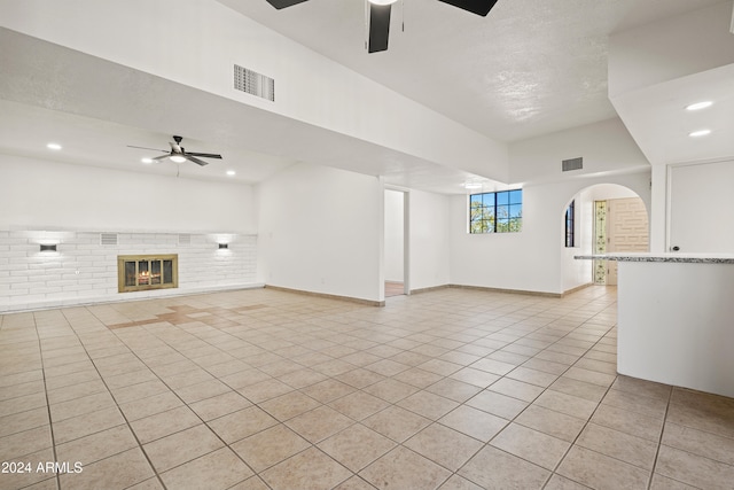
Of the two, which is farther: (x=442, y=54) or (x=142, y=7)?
(x=442, y=54)

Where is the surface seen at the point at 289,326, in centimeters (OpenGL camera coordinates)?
(-113, -119, -486)

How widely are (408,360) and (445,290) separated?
5.08 meters

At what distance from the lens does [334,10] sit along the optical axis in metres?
2.87

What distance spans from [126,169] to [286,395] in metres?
7.46

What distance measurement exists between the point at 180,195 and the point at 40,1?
6979mm

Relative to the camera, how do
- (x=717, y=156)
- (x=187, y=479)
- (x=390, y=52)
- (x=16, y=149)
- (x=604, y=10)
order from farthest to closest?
1. (x=16, y=149)
2. (x=717, y=156)
3. (x=390, y=52)
4. (x=604, y=10)
5. (x=187, y=479)

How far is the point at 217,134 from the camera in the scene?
369 centimetres

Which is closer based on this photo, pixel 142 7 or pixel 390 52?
pixel 142 7

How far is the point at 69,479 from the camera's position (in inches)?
66.6

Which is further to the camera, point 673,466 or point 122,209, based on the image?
point 122,209

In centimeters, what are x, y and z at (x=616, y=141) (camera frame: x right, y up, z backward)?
(412, 170, -550)

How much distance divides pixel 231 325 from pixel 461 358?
338cm

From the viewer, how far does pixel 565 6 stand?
9.04 ft

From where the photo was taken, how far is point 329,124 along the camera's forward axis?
3562 millimetres

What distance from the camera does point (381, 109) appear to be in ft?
13.6

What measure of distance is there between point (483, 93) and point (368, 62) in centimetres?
169

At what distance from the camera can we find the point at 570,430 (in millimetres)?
2090

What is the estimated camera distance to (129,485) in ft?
5.36

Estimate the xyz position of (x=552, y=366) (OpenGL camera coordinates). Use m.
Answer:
(1.78, -1.17, -3.20)

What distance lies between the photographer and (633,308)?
9.82 feet

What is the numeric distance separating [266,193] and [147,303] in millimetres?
3929

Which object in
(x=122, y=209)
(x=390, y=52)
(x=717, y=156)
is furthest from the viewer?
(x=122, y=209)
